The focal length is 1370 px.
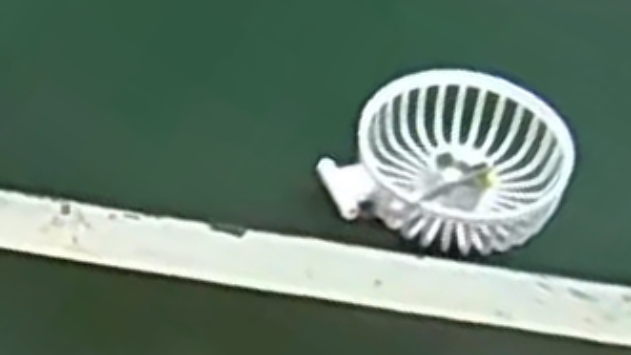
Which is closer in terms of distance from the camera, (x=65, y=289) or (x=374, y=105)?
(x=65, y=289)

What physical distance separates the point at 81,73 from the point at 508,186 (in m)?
0.262

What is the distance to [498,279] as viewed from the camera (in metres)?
0.562

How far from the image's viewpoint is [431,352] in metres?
0.524

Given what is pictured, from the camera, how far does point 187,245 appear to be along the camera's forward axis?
22.30 inches

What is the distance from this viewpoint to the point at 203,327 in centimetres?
51.2

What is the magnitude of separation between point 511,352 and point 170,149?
10.21 inches

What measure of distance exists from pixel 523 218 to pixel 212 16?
0.277 meters

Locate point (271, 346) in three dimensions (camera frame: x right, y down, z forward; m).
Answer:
(-0.017, 0.062, 0.513)

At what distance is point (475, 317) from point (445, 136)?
0.329 feet

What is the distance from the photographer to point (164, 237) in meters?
0.569

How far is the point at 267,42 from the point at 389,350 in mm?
309

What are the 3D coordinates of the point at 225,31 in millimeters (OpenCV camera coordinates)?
(-52, -84, 791)

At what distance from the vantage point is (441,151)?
0.608 meters

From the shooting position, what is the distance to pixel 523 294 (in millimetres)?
558

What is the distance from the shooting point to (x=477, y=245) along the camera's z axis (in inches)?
23.11

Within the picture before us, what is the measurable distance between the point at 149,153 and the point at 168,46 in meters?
0.085

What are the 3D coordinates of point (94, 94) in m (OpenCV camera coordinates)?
(-0.120, -0.045, 0.736)

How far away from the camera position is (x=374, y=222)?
0.594 metres
